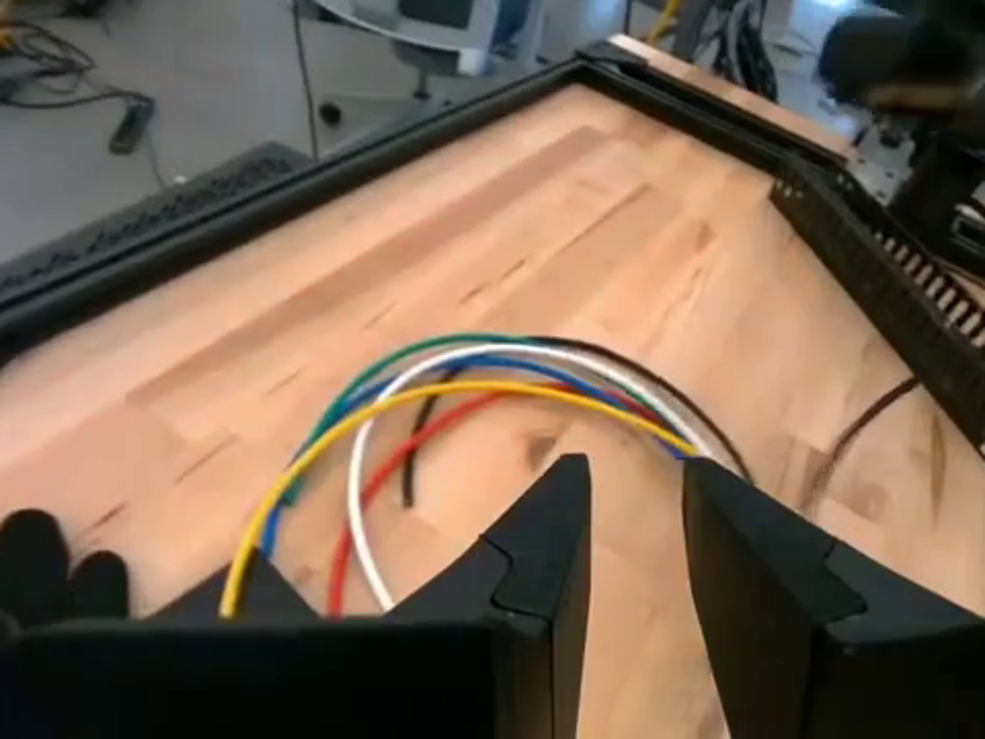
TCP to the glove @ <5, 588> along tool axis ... 0.10 m
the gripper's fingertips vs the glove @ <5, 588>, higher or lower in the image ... higher
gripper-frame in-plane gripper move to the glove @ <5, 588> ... left: 0.22 m / down: 0.10 m
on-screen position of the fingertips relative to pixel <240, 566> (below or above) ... above
